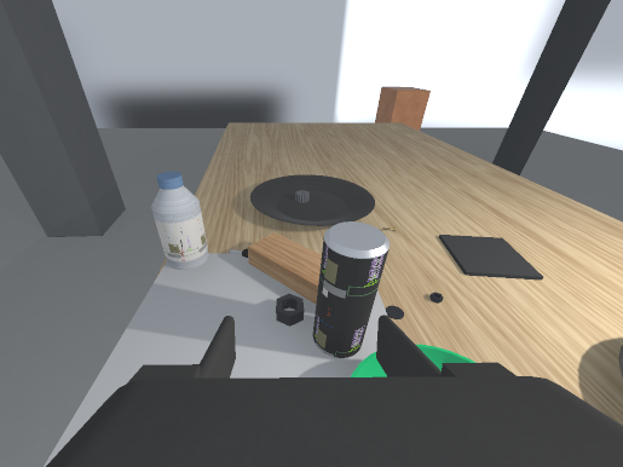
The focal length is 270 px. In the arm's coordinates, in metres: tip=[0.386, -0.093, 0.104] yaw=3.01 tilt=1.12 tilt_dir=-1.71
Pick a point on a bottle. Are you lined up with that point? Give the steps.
Bottle: at (179, 223)
Where the gripper would land if it went straight down: (294, 464)
Offset right in the image ≈ -0.142 m
Offset up in the image ≈ 0.236 m
Image right, in the arm's axes = (cos(yaw), sin(yaw)) = (cos(3.01), sin(3.01)) = (-0.991, 0.131)
Image up, in the arm's axes = (-sin(yaw), cos(yaw)) = (-0.131, -0.991)
Move = offset right * image right + offset up * image up = -0.142 * (-0.991, 0.131) + 0.236 * (-0.131, -0.991) = (0.110, -0.252) m
Goal = tip + move = (0.386, -0.093) + (0.110, -0.252) = (0.496, -0.345) m
Length of the move = sqrt(0.110^2 + (-0.252)^2) = 0.275 m
Lined up (within 0.02 m)? 0.275 >= 0.02, so no
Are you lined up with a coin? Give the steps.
Coin: at (394, 312)
Where the gripper would land if it went straight down: (294, 464)
Offset right in the image ≈ 0.129 m
Offset up in the image ≈ 0.152 m
Image right, in the arm's axes = (cos(yaw), sin(yaw)) = (cos(3.01), sin(3.01)) = (-0.991, 0.131)
Image up, in the arm's axes = (-sin(yaw), cos(yaw)) = (-0.131, -0.991)
Move = offset right * image right + offset up * image up = 0.129 * (-0.991, 0.131) + 0.152 * (-0.131, -0.991) = (-0.148, -0.134) m
Goal = tip + move = (0.386, -0.093) + (-0.148, -0.134) = (0.238, -0.227) m
Length of the move = sqrt((-0.148)^2 + (-0.134)^2) = 0.200 m
Lined up (within 0.02 m)? 0.200 >= 0.02, so no
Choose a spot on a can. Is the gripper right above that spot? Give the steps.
Can: at (347, 286)
Where the gripper would land if it went straight down: (294, 464)
Offset right in the image ≈ 0.043 m
Offset up in the image ≈ 0.088 m
Image right, in the arm's axes = (cos(yaw), sin(yaw)) = (cos(3.01), sin(3.01)) = (-0.991, 0.131)
Image up, in the arm's axes = (-sin(yaw), cos(yaw)) = (-0.131, -0.991)
Move = offset right * image right + offset up * image up = 0.043 * (-0.991, 0.131) + 0.088 * (-0.131, -0.991) = (-0.054, -0.082) m
Goal = tip + move = (0.386, -0.093) + (-0.054, -0.082) = (0.332, -0.175) m
Length of the move = sqrt((-0.054)^2 + (-0.082)^2) = 0.098 m
Lined up (within 0.02 m)? 0.098 >= 0.02, so no
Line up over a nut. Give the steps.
Nut: at (289, 304)
Where the gripper would land if it went straight down: (294, 464)
Offset right in the image ≈ 0.000 m
Offset up in the image ≈ 0.160 m
Image right, in the arm's axes = (cos(yaw), sin(yaw)) = (cos(3.01), sin(3.01)) = (-0.991, 0.131)
Image up, in the arm's axes = (-sin(yaw), cos(yaw)) = (-0.131, -0.991)
Move = offset right * image right + offset up * image up = 0.000 * (-0.991, 0.131) + 0.160 * (-0.131, -0.991) = (-0.021, -0.159) m
Goal = tip + move = (0.386, -0.093) + (-0.021, -0.159) = (0.365, -0.252) m
Length of the move = sqrt((-0.021)^2 + (-0.159)^2) = 0.160 m
Lined up before moving (within 0.02 m)? 0.160 >= 0.02, so no
